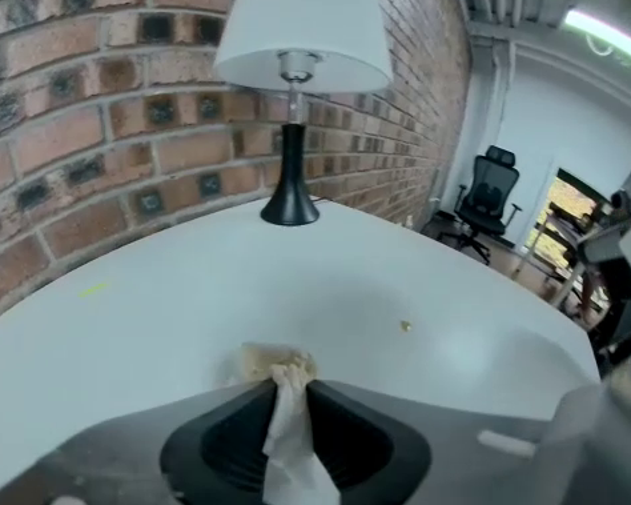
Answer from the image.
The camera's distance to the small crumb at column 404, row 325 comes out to one hundred fifty-five millimetres.
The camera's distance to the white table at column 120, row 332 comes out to one hundred eight millimetres.
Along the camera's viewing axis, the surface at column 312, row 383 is ninety-four millimetres out.
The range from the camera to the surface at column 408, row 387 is one hundred ten millimetres.
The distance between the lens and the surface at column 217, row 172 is two hundred ninety-nine millimetres.
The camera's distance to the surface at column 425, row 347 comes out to one hundred thirty-eight millimetres.
